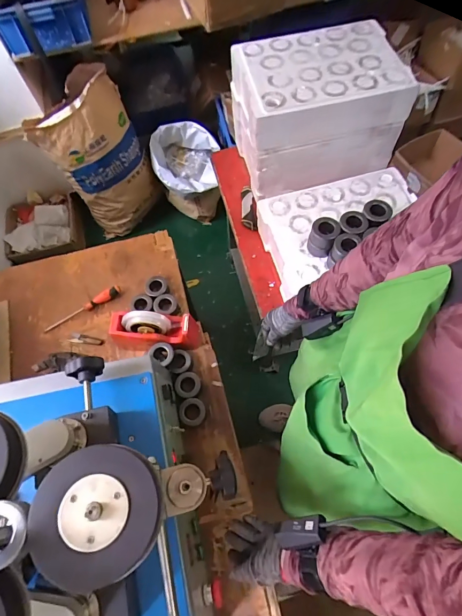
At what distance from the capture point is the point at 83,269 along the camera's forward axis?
3.302 feet

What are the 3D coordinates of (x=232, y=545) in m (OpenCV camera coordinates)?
(0.003, 0.417, 0.617)

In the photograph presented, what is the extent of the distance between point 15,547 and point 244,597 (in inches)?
19.92

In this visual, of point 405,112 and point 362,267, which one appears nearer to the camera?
point 362,267

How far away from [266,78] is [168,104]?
135.5 cm

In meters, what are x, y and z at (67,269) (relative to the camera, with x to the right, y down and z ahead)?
(-0.469, -0.110, 1.006)

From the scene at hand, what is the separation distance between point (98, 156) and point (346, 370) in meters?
1.426

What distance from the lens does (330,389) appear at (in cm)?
51.8

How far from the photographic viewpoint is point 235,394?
4.711 ft

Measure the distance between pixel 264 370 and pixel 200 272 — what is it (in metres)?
0.597

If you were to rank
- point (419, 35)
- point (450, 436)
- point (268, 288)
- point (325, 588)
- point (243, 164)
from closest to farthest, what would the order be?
point (450, 436)
point (325, 588)
point (268, 288)
point (243, 164)
point (419, 35)

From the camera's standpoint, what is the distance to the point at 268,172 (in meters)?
0.876

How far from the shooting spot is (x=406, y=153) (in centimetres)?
184.3

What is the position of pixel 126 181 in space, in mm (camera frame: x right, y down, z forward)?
(-475, -574, 1593)

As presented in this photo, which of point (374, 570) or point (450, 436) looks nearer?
point (450, 436)

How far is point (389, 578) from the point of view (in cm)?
37.5

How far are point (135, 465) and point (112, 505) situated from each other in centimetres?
4.5

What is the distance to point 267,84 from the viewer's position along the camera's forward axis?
32.25 inches

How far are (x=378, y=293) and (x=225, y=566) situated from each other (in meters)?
0.645

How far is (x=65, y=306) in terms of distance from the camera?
97.8 centimetres

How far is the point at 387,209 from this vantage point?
76.8 cm

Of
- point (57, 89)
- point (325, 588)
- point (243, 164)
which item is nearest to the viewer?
point (325, 588)

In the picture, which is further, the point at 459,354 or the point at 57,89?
the point at 57,89
